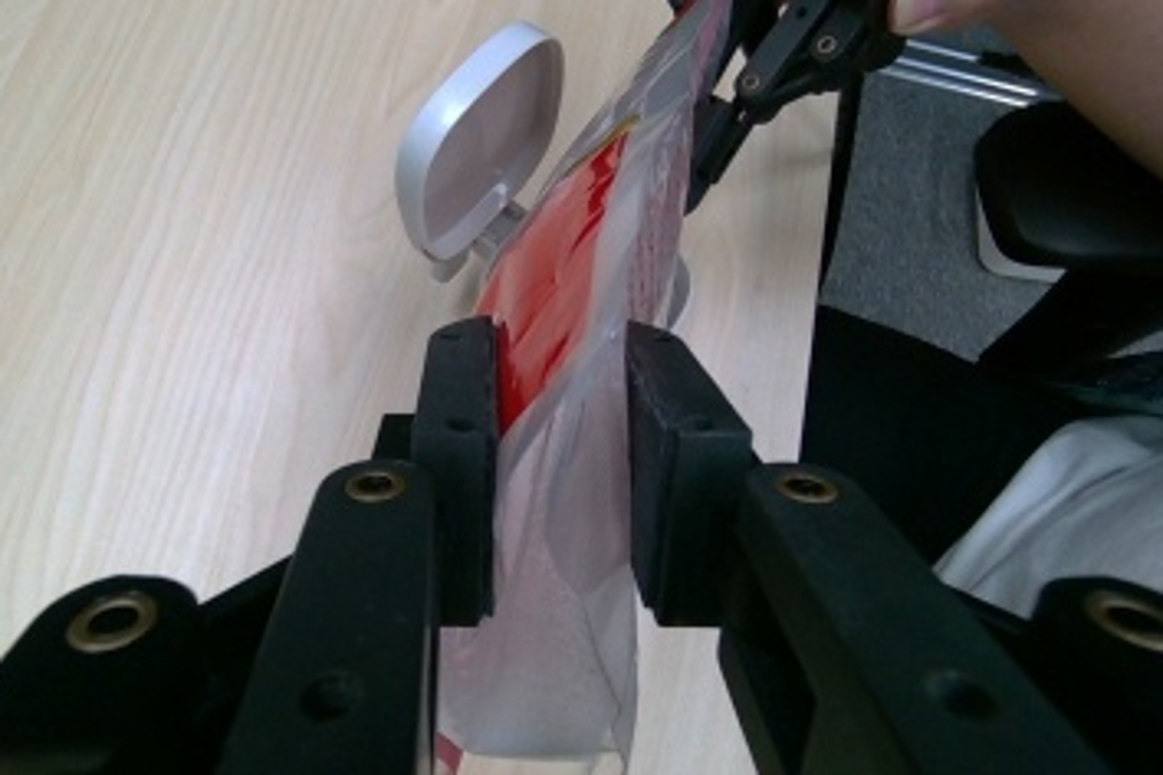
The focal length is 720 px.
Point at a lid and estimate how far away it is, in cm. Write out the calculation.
Position in the image: (481, 129)
Opposite edges: (405, 229), (554, 45)
Span in the image = √((554 − 405)² + (229 − 45)²) = 237 px
Physical span ≈ 7.5 cm
Distance = focal length × physical span ÷ span in the image = 720 × 7.5 ÷ 237 = 22.8 cm
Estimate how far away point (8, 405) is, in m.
0.355
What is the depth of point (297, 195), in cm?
39.5
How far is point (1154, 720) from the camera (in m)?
0.053
